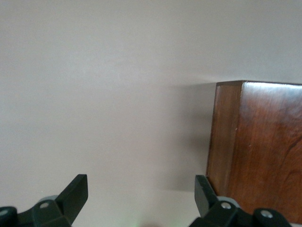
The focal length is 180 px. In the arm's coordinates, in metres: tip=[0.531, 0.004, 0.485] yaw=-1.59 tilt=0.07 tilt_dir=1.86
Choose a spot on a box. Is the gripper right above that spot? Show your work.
Box: at (264, 151)
Going straight down, the gripper lands at: (159, 117)
Gap right in the picture ~ 0.258 m
Gap up in the picture ~ -0.058 m
Picture right, in the arm's axes = (cos(yaw), sin(yaw)) = (cos(-1.59), sin(-1.59)) = (-0.019, -1.000)
Picture up, in the arm's axes = (-sin(yaw), cos(yaw)) = (1.000, -0.019)
Move = gap right * picture right + gap up * picture up = 0.258 * (-0.019, -1.000) + (-0.058) * (1.000, -0.019) = (-0.063, -0.257) m
Target = tip + move = (0.531, 0.004) + (-0.063, -0.257) = (0.468, -0.253) m
Distance to move = sqrt((-0.063)**2 + (-0.257)**2) = 0.265 m
Lined up (within 0.02 m)? 0.265 >= 0.02, so no
